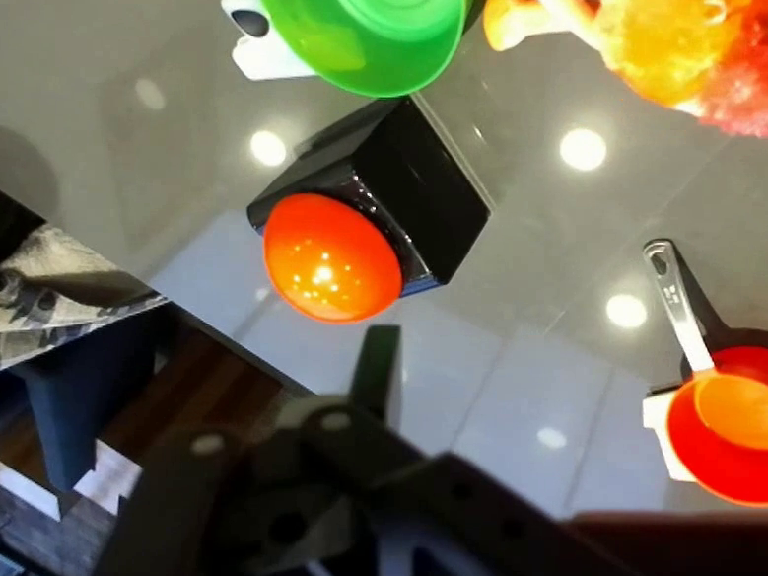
Hey, how wide's the orange dome at (331, 261)? 3.4 inches
